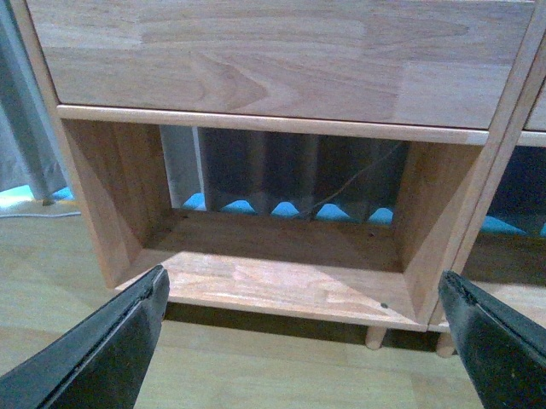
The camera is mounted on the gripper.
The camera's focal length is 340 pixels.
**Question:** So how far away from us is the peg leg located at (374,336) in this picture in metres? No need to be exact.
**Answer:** roughly 0.67 m

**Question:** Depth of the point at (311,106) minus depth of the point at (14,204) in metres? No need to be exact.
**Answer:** roughly -0.73 m

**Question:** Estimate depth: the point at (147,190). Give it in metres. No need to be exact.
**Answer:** roughly 0.73 m

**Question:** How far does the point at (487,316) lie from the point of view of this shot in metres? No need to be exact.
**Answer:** roughly 0.08 m

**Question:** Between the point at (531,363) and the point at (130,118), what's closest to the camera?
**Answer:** the point at (531,363)

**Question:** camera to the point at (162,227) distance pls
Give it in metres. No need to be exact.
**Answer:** roughly 0.82 m

